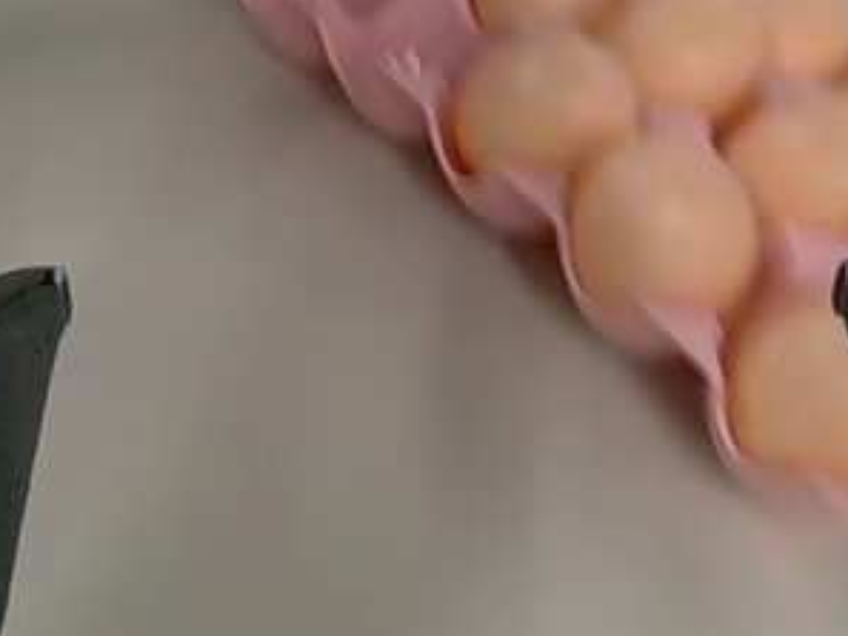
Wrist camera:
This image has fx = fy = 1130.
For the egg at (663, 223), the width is 4 cm.
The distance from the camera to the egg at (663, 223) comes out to 24 cm.
